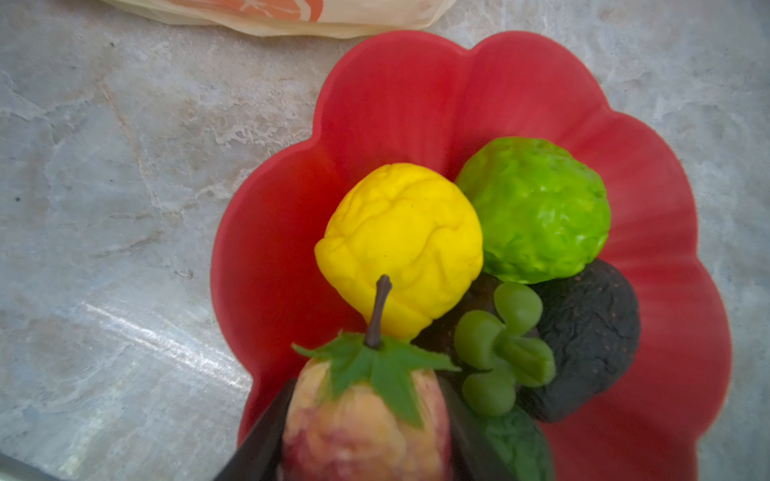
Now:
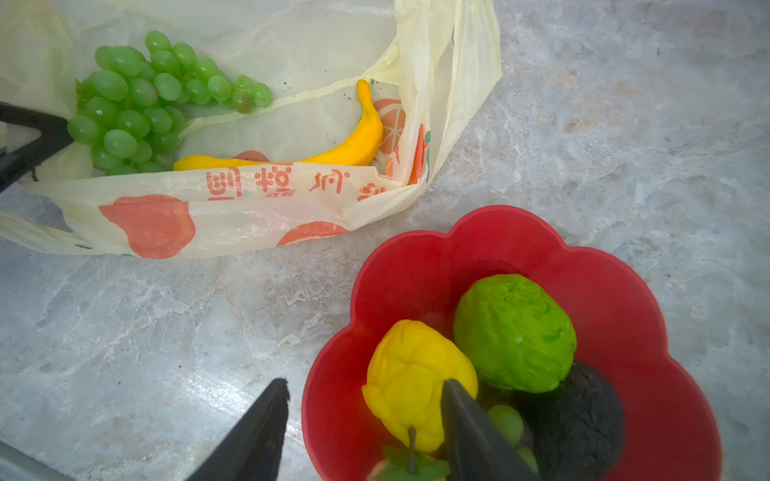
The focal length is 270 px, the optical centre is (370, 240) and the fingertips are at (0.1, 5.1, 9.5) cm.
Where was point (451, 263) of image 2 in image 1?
[459, 111]
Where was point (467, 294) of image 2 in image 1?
[474, 156]
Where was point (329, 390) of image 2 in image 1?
[265, 238]
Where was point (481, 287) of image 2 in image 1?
[498, 143]
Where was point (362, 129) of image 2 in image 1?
out of view
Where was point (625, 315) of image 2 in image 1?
[657, 208]
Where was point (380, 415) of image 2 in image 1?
[339, 275]
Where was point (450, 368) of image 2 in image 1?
[456, 215]
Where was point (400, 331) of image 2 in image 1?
[384, 169]
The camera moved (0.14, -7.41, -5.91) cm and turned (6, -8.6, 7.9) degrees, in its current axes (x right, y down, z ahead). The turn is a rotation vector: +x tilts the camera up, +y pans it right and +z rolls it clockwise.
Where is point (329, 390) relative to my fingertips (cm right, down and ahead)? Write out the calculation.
In image 1: (265, 238)
Lens distortion: small, but non-square pixels can throw off triangulation
Depth ≈ 17.3 cm
Right of the camera ≈ -2.6 cm
Down from the camera ≈ 9.0 cm
From the fingertips = (right, down, depth) − fingertips = (-2.6, 9.0, 17.3) − (0.1, 5.1, 9.5) = (-2.7, 3.9, 7.8) cm
Would closing now pinch that exact spot? no
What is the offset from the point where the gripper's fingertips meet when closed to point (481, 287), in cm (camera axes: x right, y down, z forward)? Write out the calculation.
In image 1: (498, 143)
Lens distortion: small
Without the rotation = (498, 143) rotated by (-6, 8.6, -7.9) degrees = (532, 147)
Disparity in y = 147 − 287 = -140 px
Pixels from centre = 147 − 240 = -93 px
Depth = (focal length × move down − pixels from centre × move ahead) / disparity = (270 × (-7.41) − (-93) × (-5.91)) / (-140) = (-2000.7 − 549.63) / (-140) = -2550.33 / (-140) = 18.2 cm
Right of the camera ≈ 7.6 cm
Down from the camera ≈ 3.0 cm
From the fingertips = (right, down, depth) − fingertips = (7.6, 3.0, 18.2) − (0.1, 5.1, 9.5) = (7.5, -2.1, 8.7) cm
Would closing now pinch that exact spot? no
